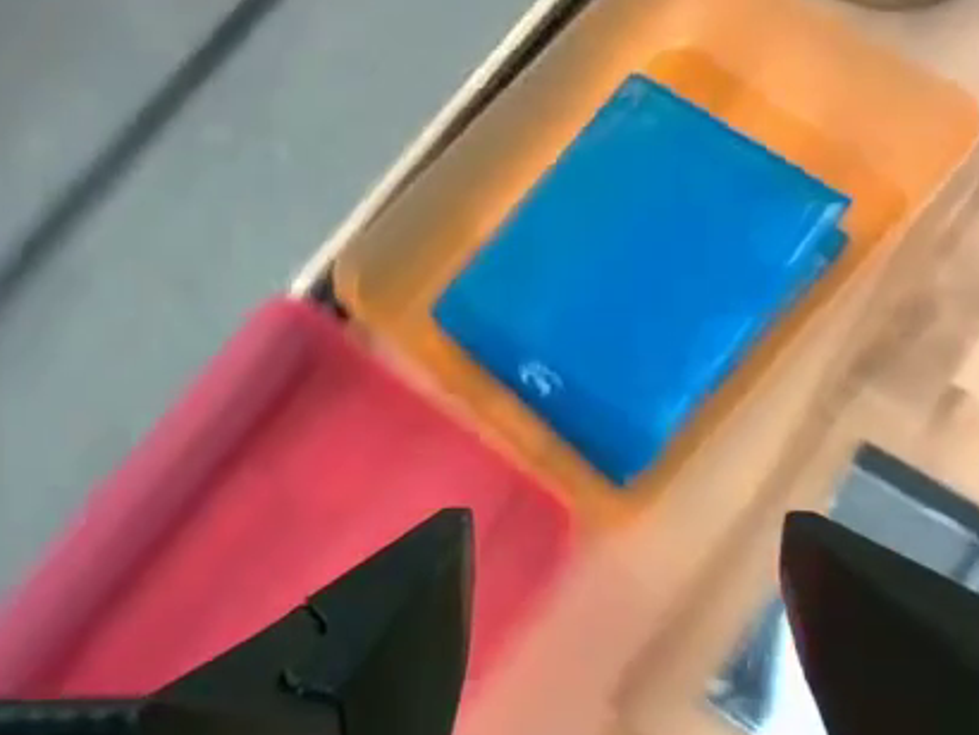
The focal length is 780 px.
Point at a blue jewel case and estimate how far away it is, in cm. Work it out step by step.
Position in the image: (641, 270)
Edges: (523, 401), (756, 141)
Span in the image = sqrt((756 - 523)^2 + (401 - 141)^2) = 349 px
Actual span ≈ 17.6 cm
Distance from the camera = focal length * actual span / span in the image = 780 * 17.6 / 349 = 39.3 cm
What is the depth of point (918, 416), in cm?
37.3
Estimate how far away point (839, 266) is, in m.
0.398
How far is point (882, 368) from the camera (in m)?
0.381
